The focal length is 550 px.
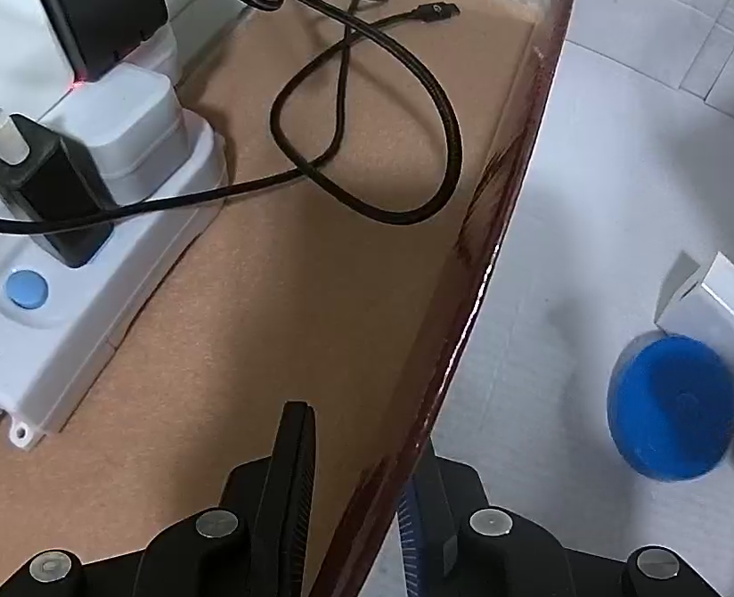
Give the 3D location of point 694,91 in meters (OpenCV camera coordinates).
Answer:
(0.181, -0.111, 0.247)

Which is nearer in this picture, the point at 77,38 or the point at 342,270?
the point at 77,38

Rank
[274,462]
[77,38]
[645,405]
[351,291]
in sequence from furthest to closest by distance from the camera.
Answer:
[351,291] > [645,405] > [77,38] > [274,462]

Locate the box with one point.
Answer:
[498, 184]

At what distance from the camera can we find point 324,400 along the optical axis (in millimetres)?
174

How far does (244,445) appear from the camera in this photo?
0.17 m

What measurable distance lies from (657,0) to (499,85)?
0.10m

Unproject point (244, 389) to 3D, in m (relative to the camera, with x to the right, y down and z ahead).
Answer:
(-0.040, 0.030, 0.173)

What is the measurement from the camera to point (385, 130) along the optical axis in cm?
22.6

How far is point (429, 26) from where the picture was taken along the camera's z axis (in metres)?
0.26

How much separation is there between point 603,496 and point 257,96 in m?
0.21

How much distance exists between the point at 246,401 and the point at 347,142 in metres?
0.11

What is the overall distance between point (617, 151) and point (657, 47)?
0.07 m

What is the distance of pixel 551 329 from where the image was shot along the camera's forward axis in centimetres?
18.5

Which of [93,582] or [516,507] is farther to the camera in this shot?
[516,507]

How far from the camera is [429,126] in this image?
229 mm

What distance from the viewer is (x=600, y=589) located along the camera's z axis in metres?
0.07

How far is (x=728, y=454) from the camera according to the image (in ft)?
0.55
